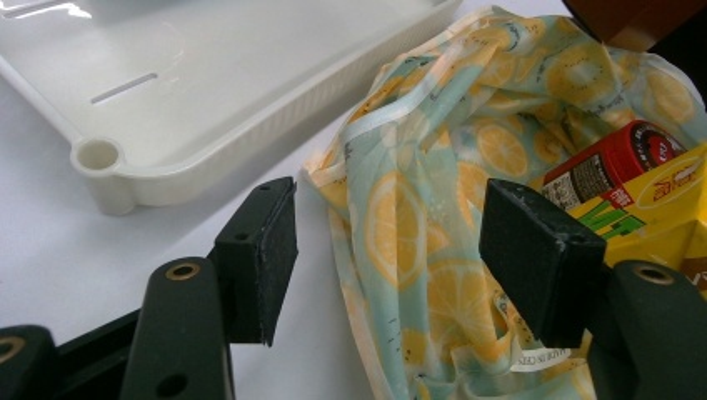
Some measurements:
(1) Determine whether the spot at pixel 205,62 or the spot at pixel 165,307 is closer to the camera.
Solution: the spot at pixel 165,307
(2) Which of the two, the spot at pixel 382,89 or the spot at pixel 671,72, is further from the camera?
Solution: the spot at pixel 671,72
(3) distance from camera to the spot at pixel 69,232? A rough figure will do.
Solution: 15 centimetres
(4) Can you see whether the spot at pixel 177,50 or the spot at pixel 497,169 is farther from the camera?
Solution: the spot at pixel 497,169
